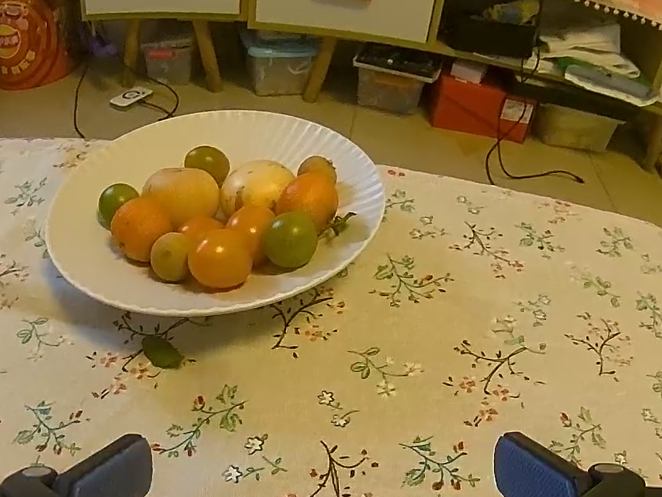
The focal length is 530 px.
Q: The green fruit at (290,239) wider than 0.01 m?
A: Yes.
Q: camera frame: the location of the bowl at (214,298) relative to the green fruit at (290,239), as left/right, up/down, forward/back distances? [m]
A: 0.037 m to the left / 0.031 m down / 0.013 m back.
